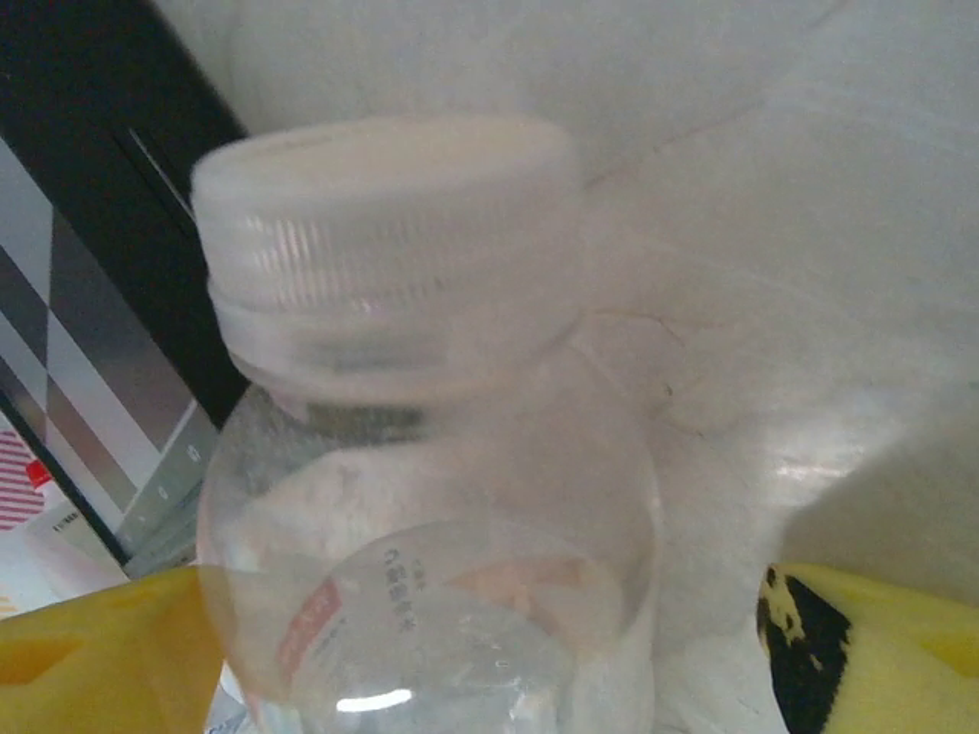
**From which side should air be blown at the chequered board at (89, 381) to move it away from the photo's middle, right or left?**
right

**Turning the image 90 degrees counterclockwise, in which half would the chequered board at (89, 381) land, top or bottom?**
bottom

